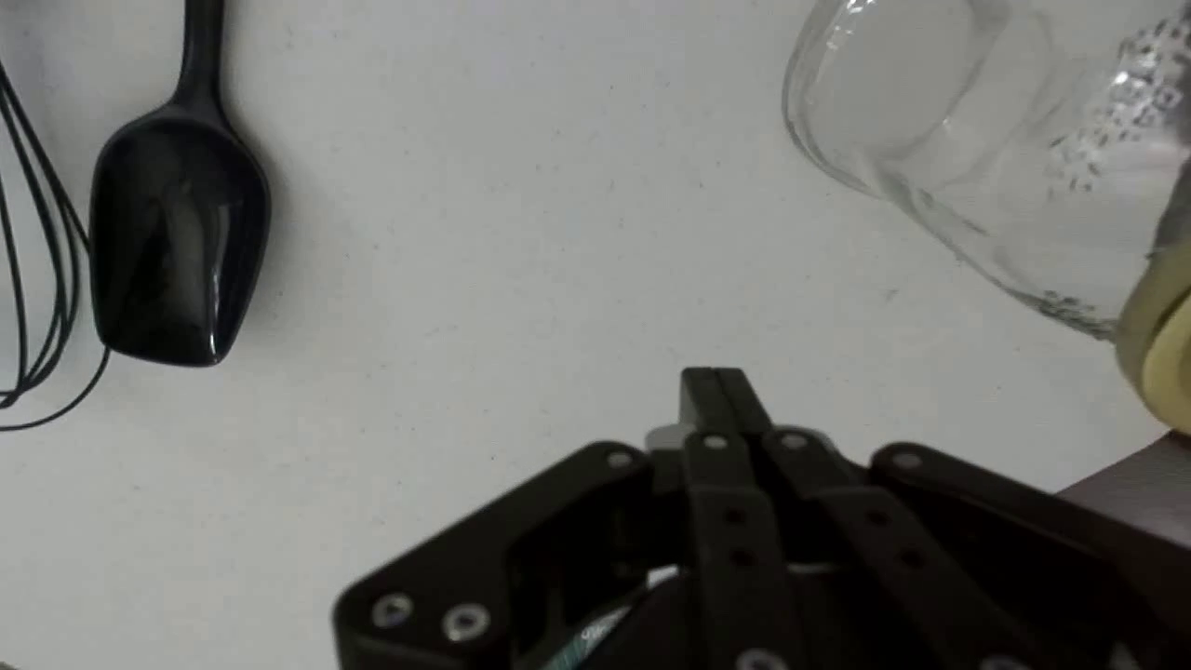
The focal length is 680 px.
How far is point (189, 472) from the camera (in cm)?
30.2
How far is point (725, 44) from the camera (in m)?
0.246
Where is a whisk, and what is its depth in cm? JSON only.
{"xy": [68, 245], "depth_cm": 24.3}
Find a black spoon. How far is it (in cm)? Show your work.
Pixel: (180, 189)
Edges: (180, 73), (180, 364)
Apparent size = 364 - 73 = 291 px
Physical size ≈ 9.7 cm
Distance from the camera = focal length × physical size / apparent size = 680 × 9.7 / 291 = 22.7 cm
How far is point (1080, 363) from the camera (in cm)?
35.9
